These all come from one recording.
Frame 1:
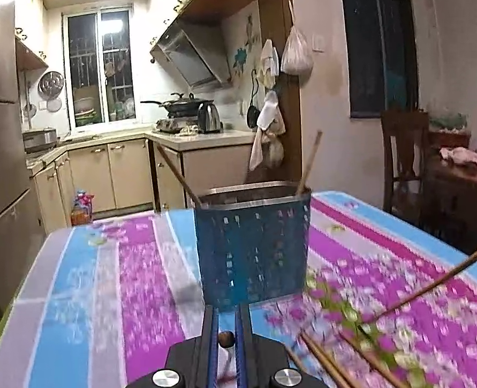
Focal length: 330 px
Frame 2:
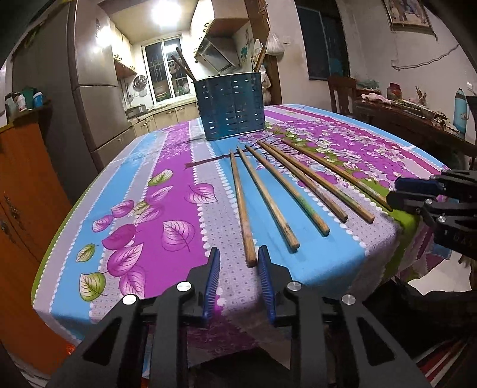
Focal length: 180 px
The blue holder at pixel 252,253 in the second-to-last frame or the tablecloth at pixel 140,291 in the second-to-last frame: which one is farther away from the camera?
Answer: The tablecloth, by depth.
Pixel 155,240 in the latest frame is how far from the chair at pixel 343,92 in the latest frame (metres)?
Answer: Somewhere around 2.27 m.
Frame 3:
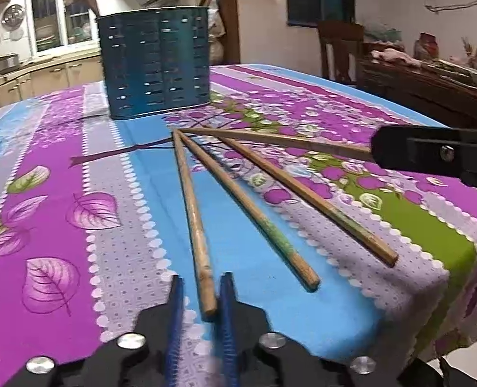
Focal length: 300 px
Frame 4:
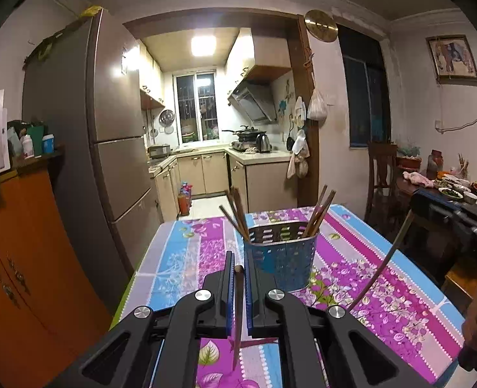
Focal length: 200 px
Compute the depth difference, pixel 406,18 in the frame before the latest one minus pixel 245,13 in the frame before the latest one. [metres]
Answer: It's 0.27 m farther away.
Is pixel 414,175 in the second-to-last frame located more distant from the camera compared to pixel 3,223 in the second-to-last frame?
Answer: Yes
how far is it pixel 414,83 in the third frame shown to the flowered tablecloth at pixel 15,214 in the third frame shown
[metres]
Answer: Estimated: 1.19 m.
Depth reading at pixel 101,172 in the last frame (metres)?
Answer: It's about 0.68 m away.
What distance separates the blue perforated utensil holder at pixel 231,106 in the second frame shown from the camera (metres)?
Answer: 0.36 m or so.
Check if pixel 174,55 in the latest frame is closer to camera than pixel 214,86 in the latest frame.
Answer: Yes
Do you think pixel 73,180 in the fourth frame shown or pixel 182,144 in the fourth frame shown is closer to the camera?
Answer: Should be pixel 73,180 in the fourth frame shown.
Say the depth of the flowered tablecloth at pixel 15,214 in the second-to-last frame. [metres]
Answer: Roughly 0.18 m.
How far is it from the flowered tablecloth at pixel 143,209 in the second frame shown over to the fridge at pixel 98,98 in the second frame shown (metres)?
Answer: Close to 0.97 m.
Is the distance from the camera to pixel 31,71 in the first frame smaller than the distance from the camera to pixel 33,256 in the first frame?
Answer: No
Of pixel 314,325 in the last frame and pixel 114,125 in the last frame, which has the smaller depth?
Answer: The nearer one is pixel 314,325 in the last frame.
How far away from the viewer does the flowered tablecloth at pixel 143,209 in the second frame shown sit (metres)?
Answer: The flowered tablecloth at pixel 143,209 in the second frame shown sits about 0.21 m away.
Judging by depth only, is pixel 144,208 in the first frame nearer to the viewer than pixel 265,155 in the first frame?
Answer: No
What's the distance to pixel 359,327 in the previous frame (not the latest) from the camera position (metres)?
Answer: Roughly 0.11 m.
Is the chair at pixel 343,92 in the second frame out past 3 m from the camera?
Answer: No
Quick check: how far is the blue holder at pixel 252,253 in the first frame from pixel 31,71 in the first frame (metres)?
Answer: They're about 3.52 m apart.
